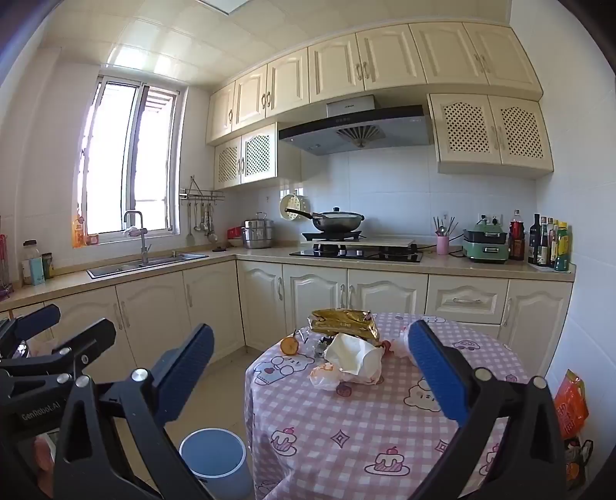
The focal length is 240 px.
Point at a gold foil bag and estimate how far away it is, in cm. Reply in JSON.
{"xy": [343, 325], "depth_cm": 43.7}
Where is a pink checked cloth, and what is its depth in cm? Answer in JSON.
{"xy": [347, 427], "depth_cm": 27.2}
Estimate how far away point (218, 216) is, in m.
2.08
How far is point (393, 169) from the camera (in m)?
1.52
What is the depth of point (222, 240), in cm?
213.9
